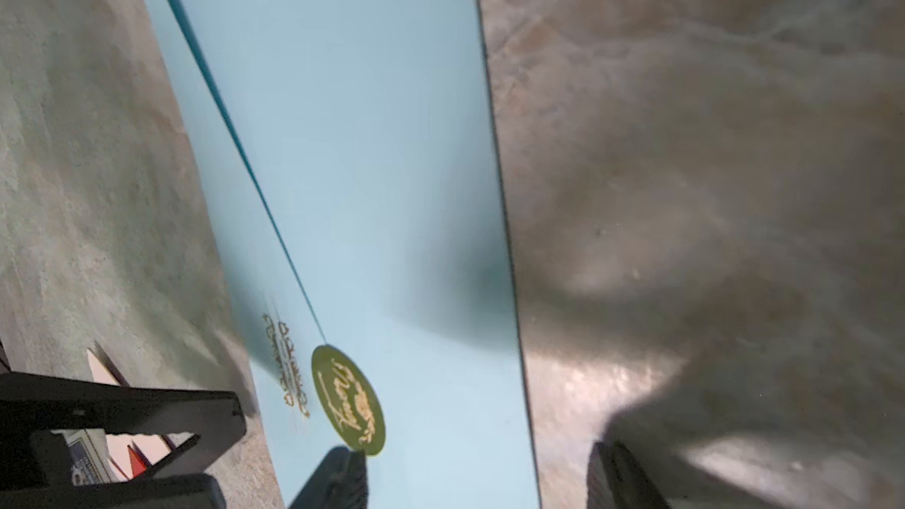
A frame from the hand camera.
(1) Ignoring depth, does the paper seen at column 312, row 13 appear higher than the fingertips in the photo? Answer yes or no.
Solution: Yes.
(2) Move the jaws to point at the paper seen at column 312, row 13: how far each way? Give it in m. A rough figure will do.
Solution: 0.03 m left and 0.07 m up should do it.
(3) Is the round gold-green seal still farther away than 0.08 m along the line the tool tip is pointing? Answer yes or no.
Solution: No
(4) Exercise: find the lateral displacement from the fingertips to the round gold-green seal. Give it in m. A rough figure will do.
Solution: Something like 0.04 m left.
